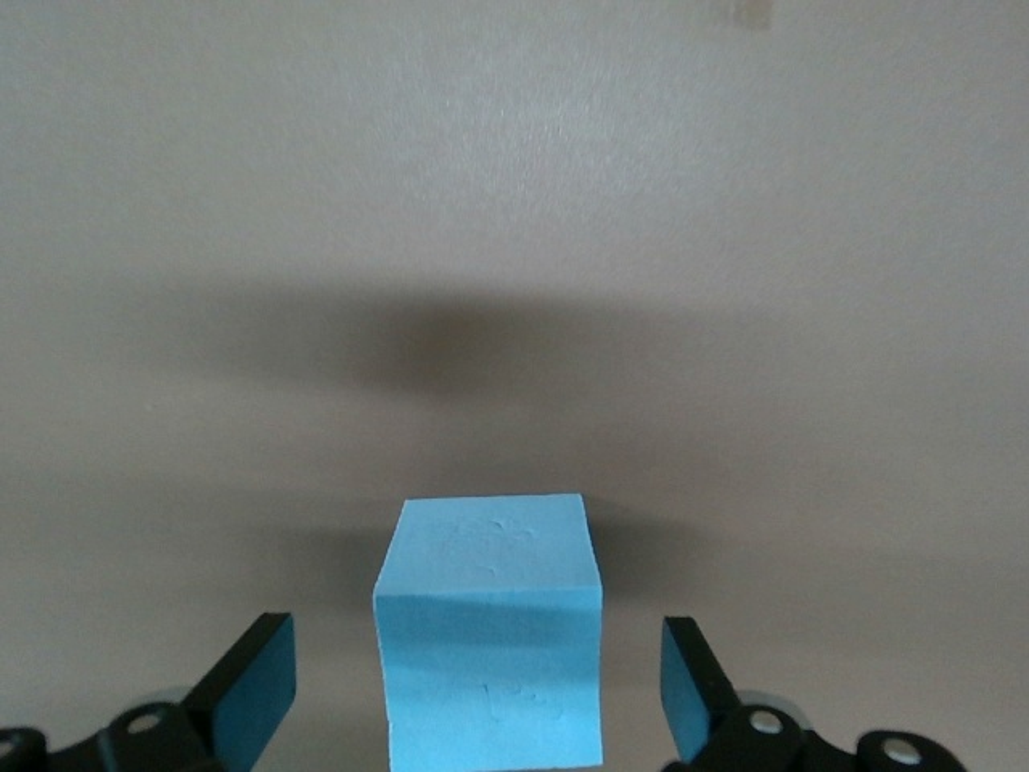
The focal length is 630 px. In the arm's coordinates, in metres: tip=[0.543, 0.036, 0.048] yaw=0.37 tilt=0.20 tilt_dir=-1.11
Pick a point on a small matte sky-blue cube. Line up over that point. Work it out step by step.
Small matte sky-blue cube: at (487, 587)
Where the gripper would land: (480, 628)
Gap right in the image: about 0.002 m
Gap up in the image: about 0.010 m
Image right, in the arm's axes = (cos(yaw), sin(yaw)) = (cos(0.37), sin(0.37)) = (0.932, 0.362)
Image up, in the arm's axes = (-sin(yaw), cos(yaw)) = (-0.362, 0.932)
Move = gap right * image right + gap up * image up = 0.002 * (0.932, 0.362) + 0.010 * (-0.362, 0.932) = (-0.002, 0.010) m
New position = tip + move = (0.543, 0.036) + (-0.002, 0.010) = (0.541, 0.046) m
Distance to move = sqrt((-0.002)^2 + 0.010^2) = 0.010 m
Lined up before moving (within 0.02 m)? 0.010 < 0.02, so yes
